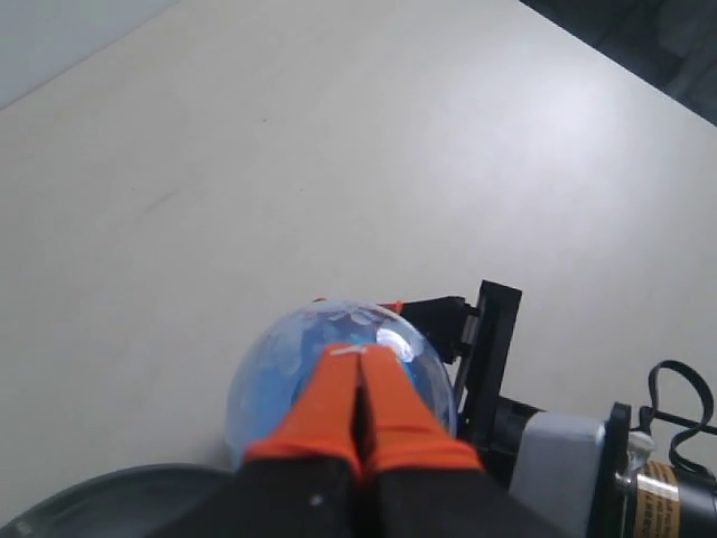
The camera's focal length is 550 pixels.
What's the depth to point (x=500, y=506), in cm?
about 6.6 cm
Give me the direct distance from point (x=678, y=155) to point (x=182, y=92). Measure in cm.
about 45.1 cm
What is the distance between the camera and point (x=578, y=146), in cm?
about 50.1 cm
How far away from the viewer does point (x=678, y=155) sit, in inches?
about 20.7 in
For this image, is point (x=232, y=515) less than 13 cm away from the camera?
yes
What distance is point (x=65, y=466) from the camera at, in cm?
about 31.6 cm
